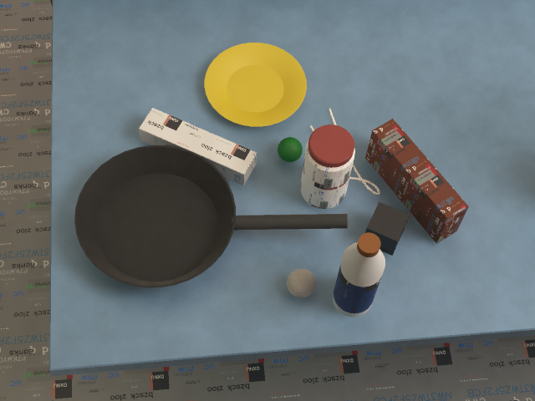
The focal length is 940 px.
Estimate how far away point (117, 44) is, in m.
1.608
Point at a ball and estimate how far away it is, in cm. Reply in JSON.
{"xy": [301, 283], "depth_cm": 136.7}
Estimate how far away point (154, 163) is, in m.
1.477
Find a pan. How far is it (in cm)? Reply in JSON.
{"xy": [166, 216], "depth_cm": 145.2}
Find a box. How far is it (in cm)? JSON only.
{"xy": [415, 181], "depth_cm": 140.5}
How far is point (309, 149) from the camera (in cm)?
136.0
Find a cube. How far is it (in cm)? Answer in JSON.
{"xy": [388, 226], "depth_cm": 140.6}
